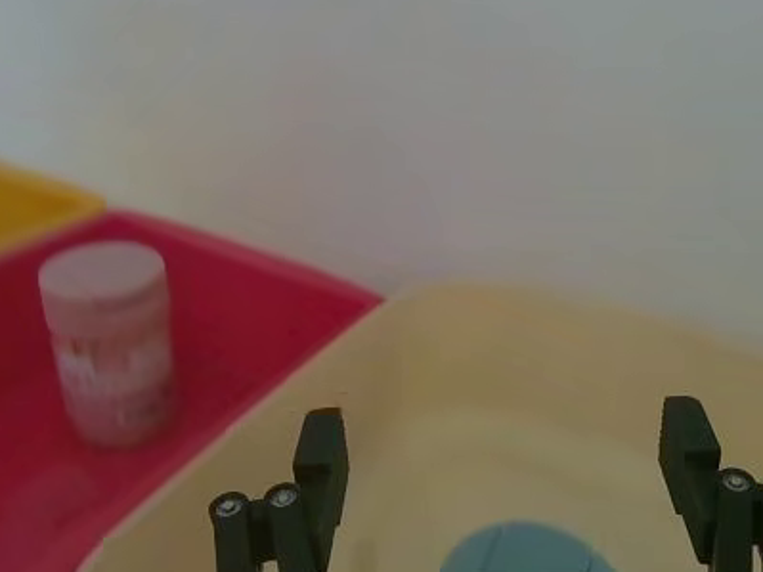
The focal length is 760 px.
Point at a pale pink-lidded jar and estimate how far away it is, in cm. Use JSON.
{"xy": [102, 289], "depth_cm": 30.6}
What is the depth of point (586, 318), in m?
0.342
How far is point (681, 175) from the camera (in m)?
0.353
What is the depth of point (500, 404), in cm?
36.9
